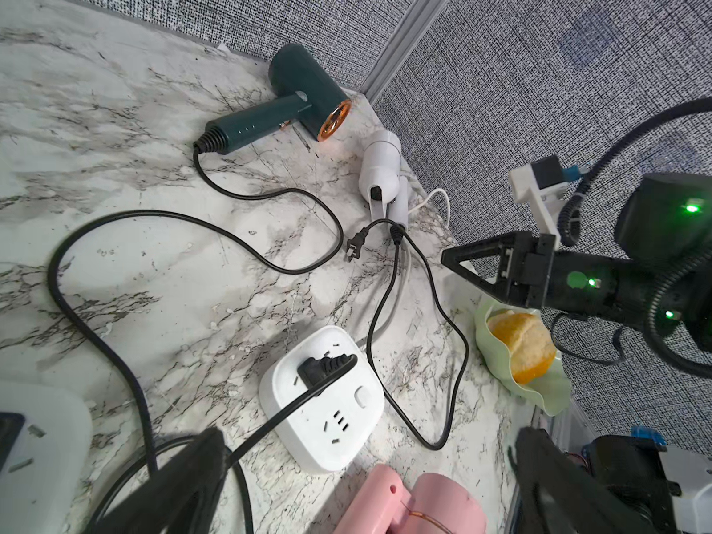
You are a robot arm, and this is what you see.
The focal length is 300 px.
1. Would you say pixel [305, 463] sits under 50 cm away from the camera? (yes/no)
Yes.
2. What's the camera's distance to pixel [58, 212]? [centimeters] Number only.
21.7
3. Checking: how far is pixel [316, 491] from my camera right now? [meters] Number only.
0.236
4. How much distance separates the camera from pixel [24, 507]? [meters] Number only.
0.134
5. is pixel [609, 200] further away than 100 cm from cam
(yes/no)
No.
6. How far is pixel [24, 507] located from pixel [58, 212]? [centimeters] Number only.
17.1
